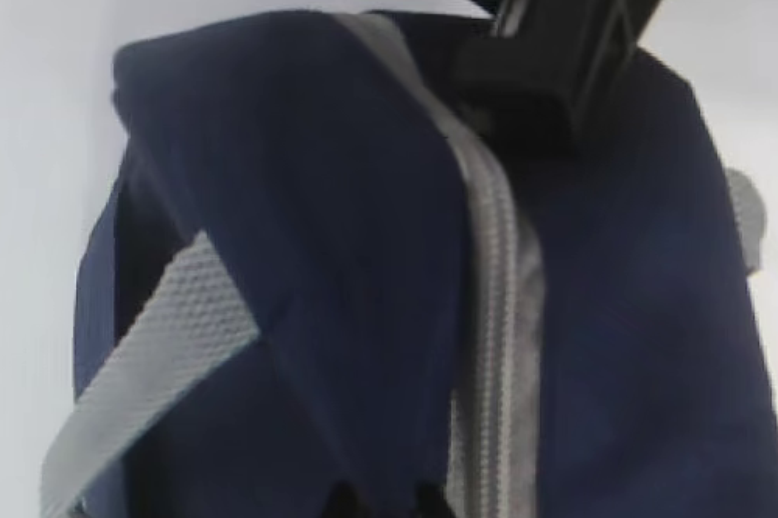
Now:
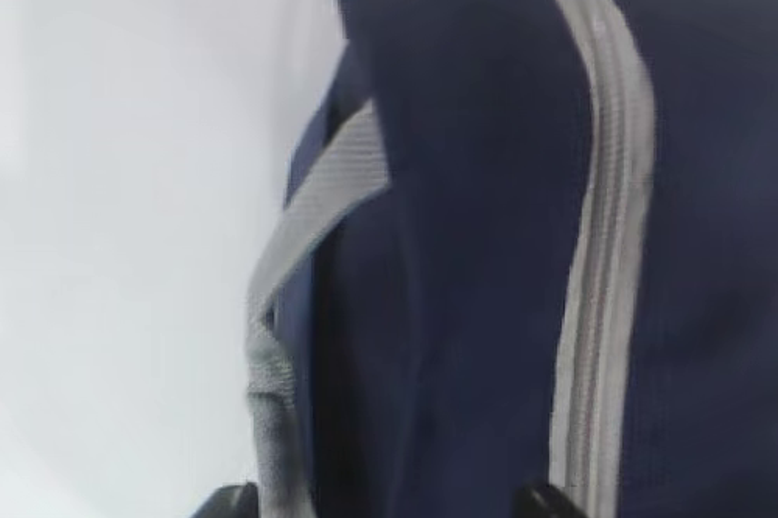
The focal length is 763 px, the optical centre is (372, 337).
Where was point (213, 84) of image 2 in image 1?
out of view
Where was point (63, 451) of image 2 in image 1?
out of view
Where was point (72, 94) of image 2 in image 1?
out of view
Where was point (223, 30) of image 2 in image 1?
out of view
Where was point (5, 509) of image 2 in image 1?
out of view
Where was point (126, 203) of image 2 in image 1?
out of view
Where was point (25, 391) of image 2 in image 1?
out of view
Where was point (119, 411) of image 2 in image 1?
out of view
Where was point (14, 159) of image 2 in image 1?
out of view
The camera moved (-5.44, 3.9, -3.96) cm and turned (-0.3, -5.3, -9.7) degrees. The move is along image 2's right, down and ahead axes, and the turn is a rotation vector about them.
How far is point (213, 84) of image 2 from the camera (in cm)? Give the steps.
Match in image 1: out of view, so can't triangulate
Estimated depth ≈ 37.6 cm
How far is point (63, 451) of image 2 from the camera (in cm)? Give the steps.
Match in image 1: out of view, so can't triangulate
Estimated depth ≈ 36.8 cm
